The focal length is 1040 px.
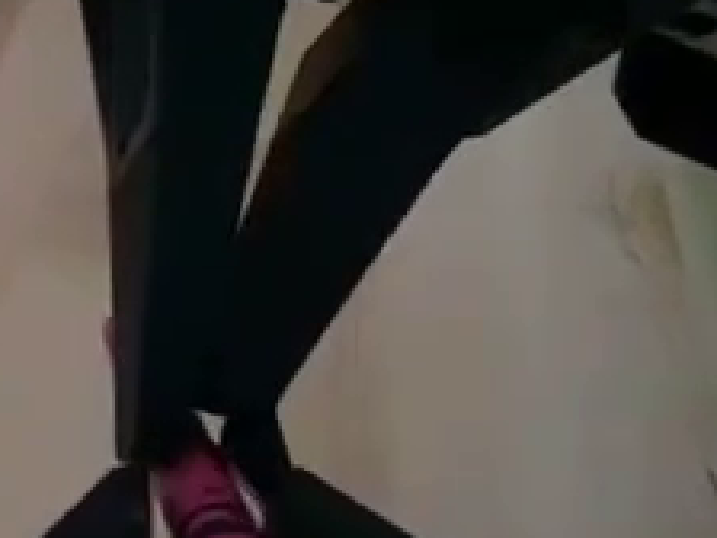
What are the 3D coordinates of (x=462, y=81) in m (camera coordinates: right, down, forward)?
(0.011, -0.021, 0.122)

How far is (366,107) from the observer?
0.118 meters

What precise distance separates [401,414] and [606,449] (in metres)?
0.047

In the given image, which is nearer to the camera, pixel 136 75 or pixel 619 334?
pixel 136 75

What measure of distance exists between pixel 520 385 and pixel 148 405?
0.173 metres

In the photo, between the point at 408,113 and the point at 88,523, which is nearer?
the point at 88,523

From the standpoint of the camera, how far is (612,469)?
0.833 feet

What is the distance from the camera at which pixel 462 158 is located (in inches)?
13.20

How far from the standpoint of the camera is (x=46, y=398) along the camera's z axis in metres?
0.256

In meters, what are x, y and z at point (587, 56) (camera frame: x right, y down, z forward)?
(0.025, -0.024, 0.130)

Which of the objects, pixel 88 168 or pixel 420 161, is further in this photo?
pixel 88 168

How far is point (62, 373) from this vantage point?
0.862 feet

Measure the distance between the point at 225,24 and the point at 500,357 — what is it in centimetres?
17.9

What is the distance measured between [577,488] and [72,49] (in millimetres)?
239

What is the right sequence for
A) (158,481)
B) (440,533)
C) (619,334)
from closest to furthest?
(158,481), (440,533), (619,334)

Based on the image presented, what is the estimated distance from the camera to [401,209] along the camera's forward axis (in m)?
0.120

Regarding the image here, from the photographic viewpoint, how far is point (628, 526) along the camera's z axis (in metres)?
0.242

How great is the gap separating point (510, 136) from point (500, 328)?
83 mm

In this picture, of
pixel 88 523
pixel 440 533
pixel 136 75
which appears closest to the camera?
pixel 88 523

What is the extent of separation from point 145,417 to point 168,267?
16mm

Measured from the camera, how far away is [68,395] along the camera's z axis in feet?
0.845

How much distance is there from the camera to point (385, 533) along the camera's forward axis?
0.091 meters

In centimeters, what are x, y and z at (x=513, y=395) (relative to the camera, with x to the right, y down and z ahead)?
(3.7, 3.1, 26.8)
